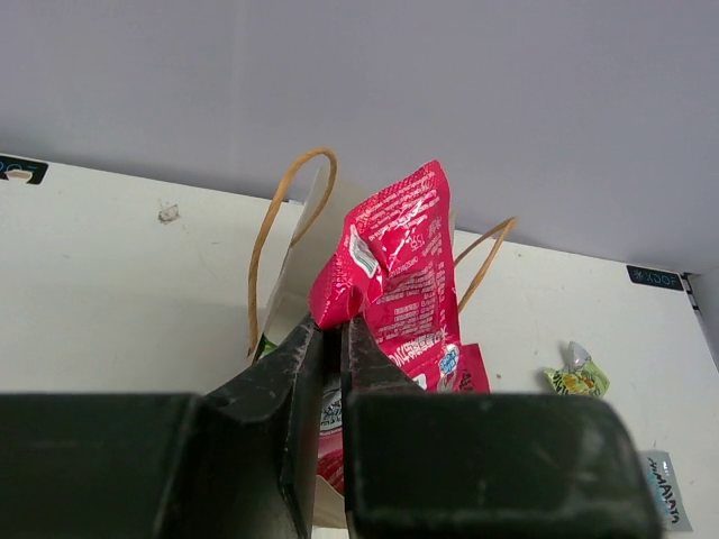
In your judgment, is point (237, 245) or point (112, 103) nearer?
point (112, 103)

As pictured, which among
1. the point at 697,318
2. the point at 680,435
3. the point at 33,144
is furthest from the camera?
the point at 697,318

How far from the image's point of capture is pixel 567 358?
1.980ft

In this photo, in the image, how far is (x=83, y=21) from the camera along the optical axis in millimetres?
400

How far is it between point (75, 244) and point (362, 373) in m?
0.528

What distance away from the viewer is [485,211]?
2.074 ft

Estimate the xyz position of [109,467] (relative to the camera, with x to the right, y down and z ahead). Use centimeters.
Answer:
(-1.7, 1.4, 3.2)

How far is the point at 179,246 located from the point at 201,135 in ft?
0.448

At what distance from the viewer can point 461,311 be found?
0.583m

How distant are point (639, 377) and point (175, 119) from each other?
707 millimetres

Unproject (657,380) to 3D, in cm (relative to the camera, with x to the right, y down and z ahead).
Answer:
(44.5, 15.4, 63.2)

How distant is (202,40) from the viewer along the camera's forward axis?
0.416 m

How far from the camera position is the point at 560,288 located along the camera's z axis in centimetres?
66.9

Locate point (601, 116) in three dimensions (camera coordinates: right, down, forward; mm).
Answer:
(276, -173, 480)

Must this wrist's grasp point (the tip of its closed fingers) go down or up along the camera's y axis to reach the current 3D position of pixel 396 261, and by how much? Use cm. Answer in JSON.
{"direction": "up", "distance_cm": 2.1}

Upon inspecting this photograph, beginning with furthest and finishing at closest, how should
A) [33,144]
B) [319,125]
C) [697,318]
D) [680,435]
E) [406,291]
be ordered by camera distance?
1. [697,318]
2. [680,435]
3. [33,144]
4. [319,125]
5. [406,291]

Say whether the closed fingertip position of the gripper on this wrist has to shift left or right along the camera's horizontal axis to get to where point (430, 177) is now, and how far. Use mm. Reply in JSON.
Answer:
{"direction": "right", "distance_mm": 33}

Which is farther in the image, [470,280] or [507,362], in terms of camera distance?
[470,280]

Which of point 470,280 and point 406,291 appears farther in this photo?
point 470,280

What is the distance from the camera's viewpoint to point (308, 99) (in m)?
0.473

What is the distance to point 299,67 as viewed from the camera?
0.440 meters

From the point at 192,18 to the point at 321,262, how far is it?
0.823ft

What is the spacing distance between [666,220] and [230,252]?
2.035 feet

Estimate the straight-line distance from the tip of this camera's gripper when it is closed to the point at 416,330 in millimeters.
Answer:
32

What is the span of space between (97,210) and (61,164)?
0.085m

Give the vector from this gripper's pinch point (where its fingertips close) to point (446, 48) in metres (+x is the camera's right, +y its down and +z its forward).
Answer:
(0.096, -0.231, 0.268)

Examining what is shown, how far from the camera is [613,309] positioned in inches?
26.61
